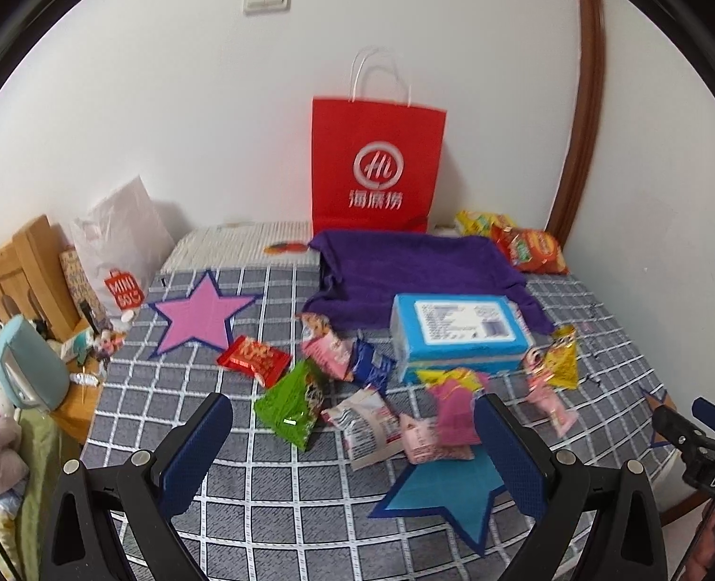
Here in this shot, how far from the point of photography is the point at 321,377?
0.891 ft

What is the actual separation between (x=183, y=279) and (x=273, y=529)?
0.393 meters

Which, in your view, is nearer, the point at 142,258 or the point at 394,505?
the point at 394,505

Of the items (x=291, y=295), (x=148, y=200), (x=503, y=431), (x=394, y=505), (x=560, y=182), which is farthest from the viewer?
(x=560, y=182)

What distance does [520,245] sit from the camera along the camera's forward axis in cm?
51.6

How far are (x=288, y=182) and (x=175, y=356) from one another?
41.5 cm

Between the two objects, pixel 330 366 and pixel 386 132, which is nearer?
pixel 330 366

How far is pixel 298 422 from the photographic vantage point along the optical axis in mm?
233

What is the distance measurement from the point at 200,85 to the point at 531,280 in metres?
0.761

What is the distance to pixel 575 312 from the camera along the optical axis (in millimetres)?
439

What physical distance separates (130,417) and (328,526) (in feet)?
0.778

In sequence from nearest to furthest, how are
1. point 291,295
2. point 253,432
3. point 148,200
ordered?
1. point 253,432
2. point 291,295
3. point 148,200

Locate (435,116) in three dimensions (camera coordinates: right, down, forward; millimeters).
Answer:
(132, -297, 418)

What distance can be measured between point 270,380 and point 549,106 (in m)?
0.846

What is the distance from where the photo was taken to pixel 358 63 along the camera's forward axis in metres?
0.437

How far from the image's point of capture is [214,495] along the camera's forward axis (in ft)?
0.597

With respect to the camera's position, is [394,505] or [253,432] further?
[253,432]

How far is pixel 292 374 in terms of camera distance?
0.242 meters

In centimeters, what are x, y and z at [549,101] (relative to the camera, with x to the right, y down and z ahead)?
(48.7, -49.4, 50.0)

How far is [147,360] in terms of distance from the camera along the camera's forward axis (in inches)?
11.37

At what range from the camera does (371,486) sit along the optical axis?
0.682 ft

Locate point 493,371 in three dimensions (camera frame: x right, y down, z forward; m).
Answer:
(0.166, 0.096, 0.315)

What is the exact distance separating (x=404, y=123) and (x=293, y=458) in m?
0.490
